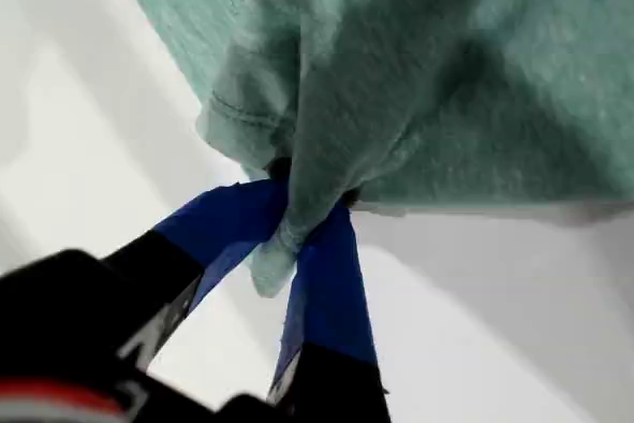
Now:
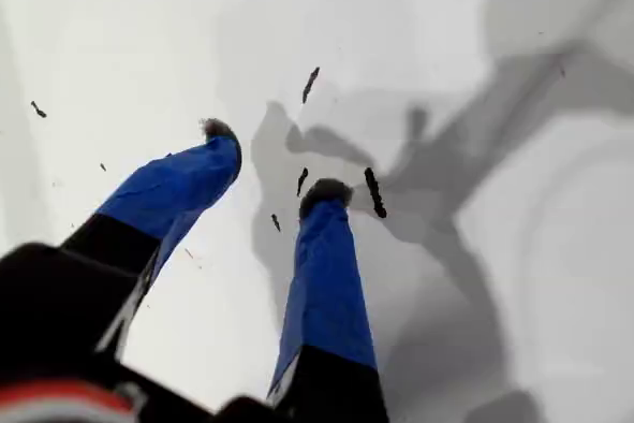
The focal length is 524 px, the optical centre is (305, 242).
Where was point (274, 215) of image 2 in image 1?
out of view
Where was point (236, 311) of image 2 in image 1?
out of view
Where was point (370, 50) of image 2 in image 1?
out of view
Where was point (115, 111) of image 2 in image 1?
[490, 390]
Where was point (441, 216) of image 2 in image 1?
out of view
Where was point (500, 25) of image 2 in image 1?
out of view
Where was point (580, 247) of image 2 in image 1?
out of view
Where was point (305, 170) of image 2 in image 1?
out of view
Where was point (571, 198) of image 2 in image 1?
out of view
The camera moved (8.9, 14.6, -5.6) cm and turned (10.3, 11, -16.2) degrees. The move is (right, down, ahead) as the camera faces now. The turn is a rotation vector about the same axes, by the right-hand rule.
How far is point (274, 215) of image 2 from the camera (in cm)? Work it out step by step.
In image 1: out of view, so can't triangulate
Depth ≈ 19.8 cm
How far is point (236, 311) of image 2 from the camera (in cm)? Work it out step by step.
In image 1: out of view, so can't triangulate
Depth ≈ 22.0 cm
